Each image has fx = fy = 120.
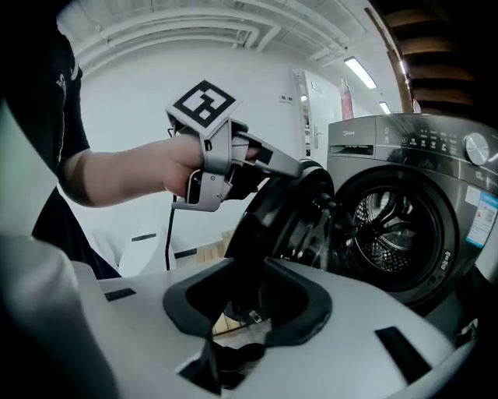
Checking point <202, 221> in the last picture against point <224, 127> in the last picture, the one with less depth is point <224, 127> in the last picture.
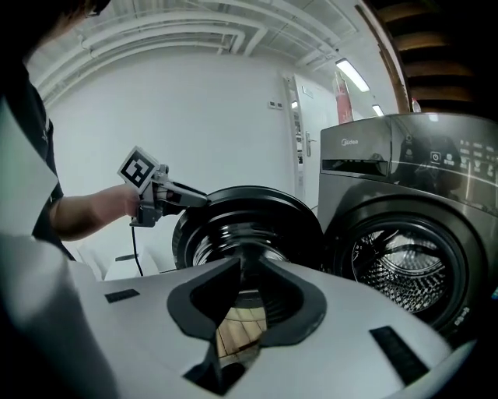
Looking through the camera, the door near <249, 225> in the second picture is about 9 inches away.
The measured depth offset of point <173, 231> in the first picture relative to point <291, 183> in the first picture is 40 inches.
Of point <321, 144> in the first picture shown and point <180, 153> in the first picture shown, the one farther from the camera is point <321, 144> in the first picture shown.
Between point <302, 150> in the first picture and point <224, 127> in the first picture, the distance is 67 inches.
